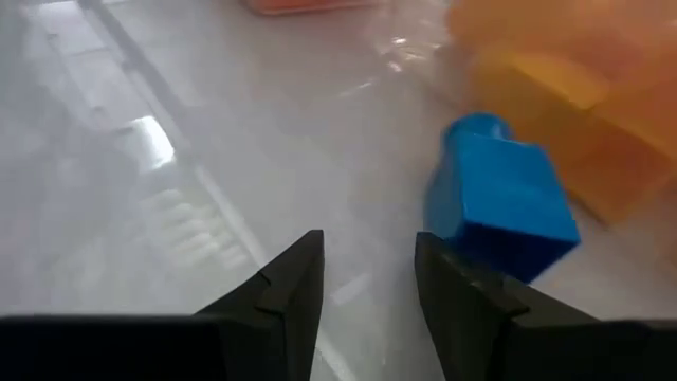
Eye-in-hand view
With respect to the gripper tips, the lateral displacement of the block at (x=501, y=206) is 3.3 centimeters right.
